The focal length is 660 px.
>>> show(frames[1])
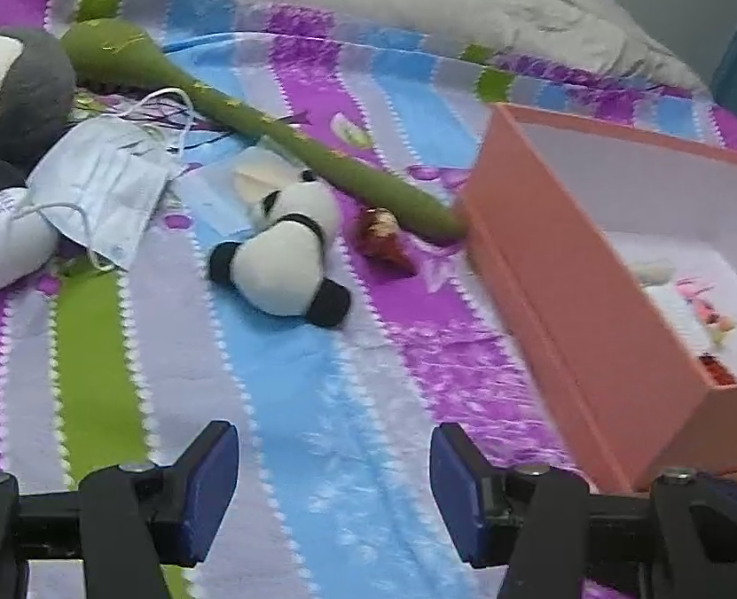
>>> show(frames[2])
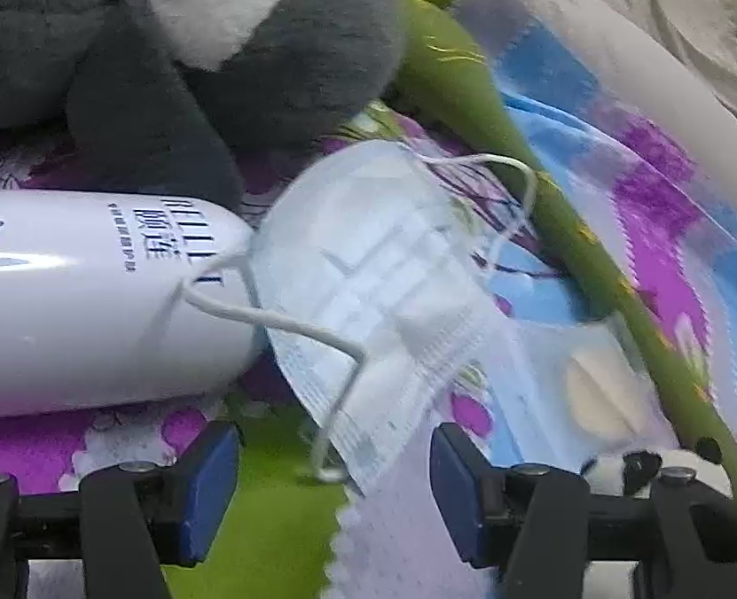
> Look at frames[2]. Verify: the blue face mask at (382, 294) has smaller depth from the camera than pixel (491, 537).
no
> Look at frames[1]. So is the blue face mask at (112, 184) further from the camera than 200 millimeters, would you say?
yes
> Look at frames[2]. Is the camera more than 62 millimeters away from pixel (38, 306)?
yes
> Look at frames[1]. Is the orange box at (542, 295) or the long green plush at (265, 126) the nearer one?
the orange box
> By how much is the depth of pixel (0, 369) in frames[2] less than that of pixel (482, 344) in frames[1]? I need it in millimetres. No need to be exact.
324 millimeters
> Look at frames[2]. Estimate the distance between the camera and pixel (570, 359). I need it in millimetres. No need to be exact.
303 millimeters
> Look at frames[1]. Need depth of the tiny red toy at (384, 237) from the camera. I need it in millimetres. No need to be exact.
496 millimeters
